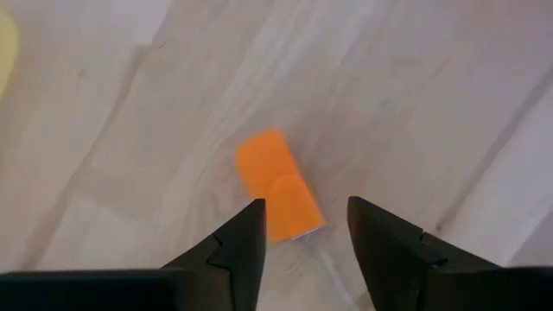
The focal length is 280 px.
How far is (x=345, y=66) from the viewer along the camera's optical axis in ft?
0.470

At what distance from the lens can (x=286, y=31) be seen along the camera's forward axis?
14.2cm

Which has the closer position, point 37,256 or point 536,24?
point 536,24

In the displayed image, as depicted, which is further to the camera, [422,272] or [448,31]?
[448,31]

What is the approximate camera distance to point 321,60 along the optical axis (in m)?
0.143

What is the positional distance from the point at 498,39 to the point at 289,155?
11.9 cm

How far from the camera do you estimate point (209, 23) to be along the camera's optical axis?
5.66 inches

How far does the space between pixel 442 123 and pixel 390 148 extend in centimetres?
2.9

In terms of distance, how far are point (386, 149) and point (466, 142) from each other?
0.135ft

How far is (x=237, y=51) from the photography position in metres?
0.145

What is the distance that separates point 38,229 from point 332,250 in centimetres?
17.5

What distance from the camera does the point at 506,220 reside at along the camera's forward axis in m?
0.150

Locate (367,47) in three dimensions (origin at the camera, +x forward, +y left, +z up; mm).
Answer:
(141, -45, 56)

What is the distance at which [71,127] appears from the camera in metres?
0.156

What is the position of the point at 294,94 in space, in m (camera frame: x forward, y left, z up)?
(0.147, -0.008, 0.033)

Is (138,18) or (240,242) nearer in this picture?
(240,242)

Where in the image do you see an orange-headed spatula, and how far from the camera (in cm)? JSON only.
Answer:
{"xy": [276, 187], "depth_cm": 14.8}

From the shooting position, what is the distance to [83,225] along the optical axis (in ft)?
0.539
